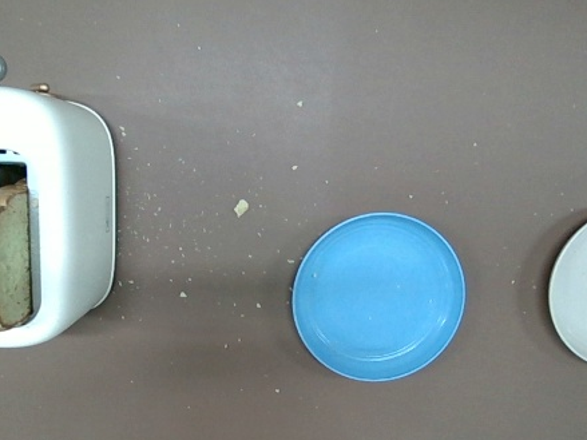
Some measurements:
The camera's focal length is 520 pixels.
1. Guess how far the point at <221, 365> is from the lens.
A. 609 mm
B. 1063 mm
A.
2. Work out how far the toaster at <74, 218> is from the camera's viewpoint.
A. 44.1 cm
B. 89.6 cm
A.
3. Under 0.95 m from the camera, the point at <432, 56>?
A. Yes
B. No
A.
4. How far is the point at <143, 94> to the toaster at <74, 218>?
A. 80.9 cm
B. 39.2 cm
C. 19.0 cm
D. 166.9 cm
C.
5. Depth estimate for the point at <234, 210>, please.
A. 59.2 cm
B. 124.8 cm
A.
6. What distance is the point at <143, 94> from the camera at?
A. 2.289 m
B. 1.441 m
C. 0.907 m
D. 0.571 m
D.
